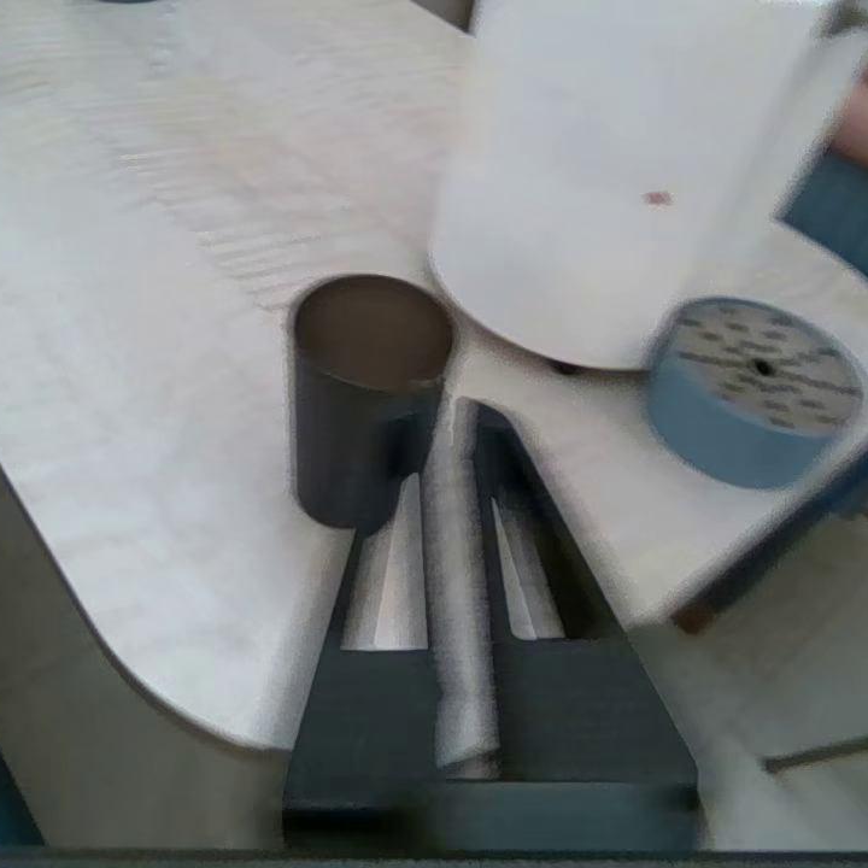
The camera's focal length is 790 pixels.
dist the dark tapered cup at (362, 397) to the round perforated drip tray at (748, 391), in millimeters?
about 256 mm
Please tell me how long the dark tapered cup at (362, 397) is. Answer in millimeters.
about 128 mm
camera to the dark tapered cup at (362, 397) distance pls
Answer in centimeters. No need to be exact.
about 34 cm
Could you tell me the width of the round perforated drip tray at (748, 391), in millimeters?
about 112 mm
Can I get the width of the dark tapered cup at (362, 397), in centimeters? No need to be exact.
about 7 cm
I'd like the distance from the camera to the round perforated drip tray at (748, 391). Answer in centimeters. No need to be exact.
about 46 cm
